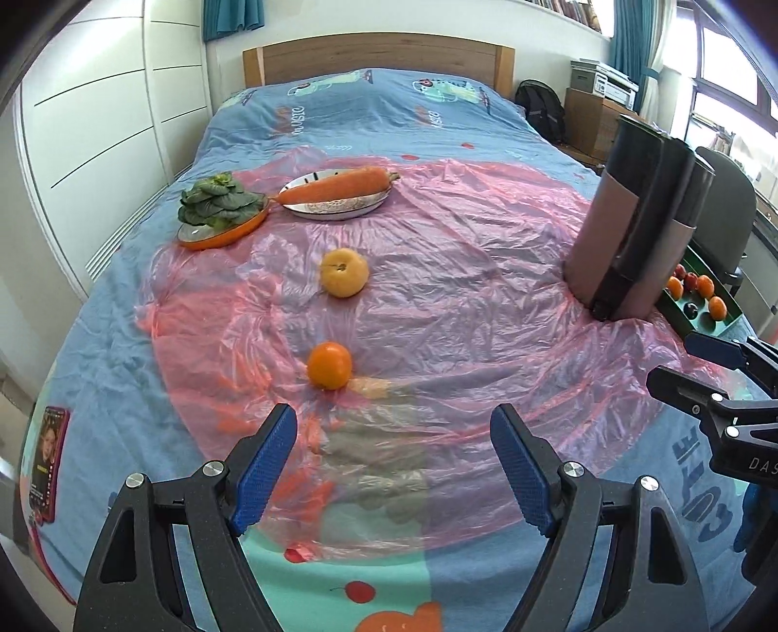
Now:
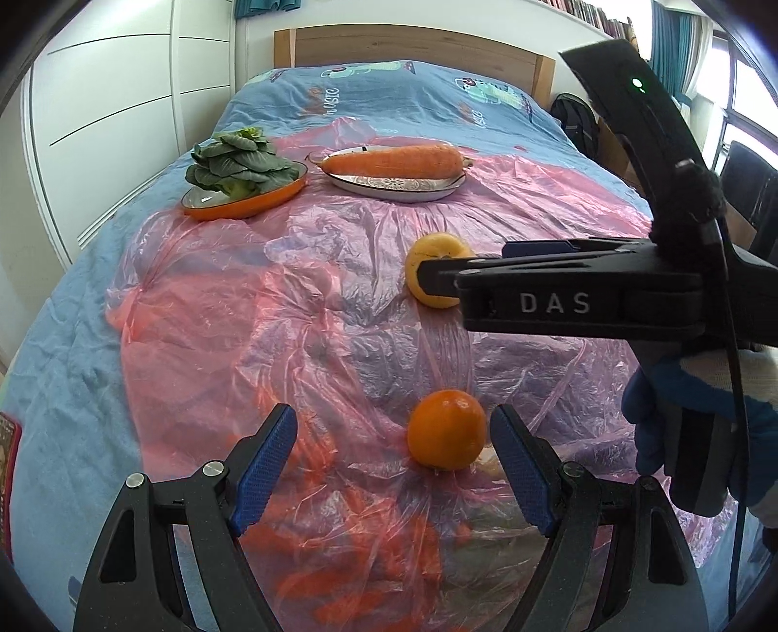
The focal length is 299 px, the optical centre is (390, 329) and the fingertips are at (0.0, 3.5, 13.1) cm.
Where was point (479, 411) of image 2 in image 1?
[344, 354]
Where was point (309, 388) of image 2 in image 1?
[259, 347]
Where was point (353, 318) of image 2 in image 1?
[288, 308]
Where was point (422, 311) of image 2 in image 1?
[330, 300]
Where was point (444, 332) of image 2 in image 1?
[341, 312]
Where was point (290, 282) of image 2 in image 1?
[252, 291]
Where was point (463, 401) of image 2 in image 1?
[332, 348]
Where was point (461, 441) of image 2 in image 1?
[330, 369]
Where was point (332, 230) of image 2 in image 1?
[281, 251]
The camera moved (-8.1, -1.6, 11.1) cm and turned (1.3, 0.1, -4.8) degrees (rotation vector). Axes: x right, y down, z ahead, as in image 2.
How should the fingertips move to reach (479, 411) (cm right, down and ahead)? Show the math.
Same point in image 1: (344, 354)
Lens distortion: small
With the camera's turn undone = (344, 354) rotated by (-1.3, -0.1, 4.8) degrees = (341, 357)
Shift in x = 341 − 479 = -138 px
Pixels from centre = 341 − 390 = -49 px
Depth = (focal length × move right − pixels from centre × move ahead) / shift = (299 × (-8.1) − (-49) × 11.1) / (-138) = (-2421.9 − (-543.9)) / (-138) = -1878 / (-138) = 13.6 cm
Right of the camera ≈ 4.3 cm
Down from the camera ≈ 4.0 cm
Offset = (right, down, depth) − fingertips = (4.3, 4.0, 13.6) − (0.0, 3.5, 13.1) = (4.3, 0.5, 0.5) cm
Between the fingers? maybe
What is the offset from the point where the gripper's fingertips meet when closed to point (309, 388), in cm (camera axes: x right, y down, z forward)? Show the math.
Same point in image 1: (259, 347)
Lens distortion: too large to triangulate
Depth ≈ 14.5 cm
Right of the camera ≈ -4.1 cm
Down from the camera ≈ 3.0 cm
Offset = (right, down, depth) − fingertips = (-4.1, 3.0, 14.5) − (0.0, 3.5, 13.1) = (-4.1, -0.5, 1.4) cm
Between the fingers? no
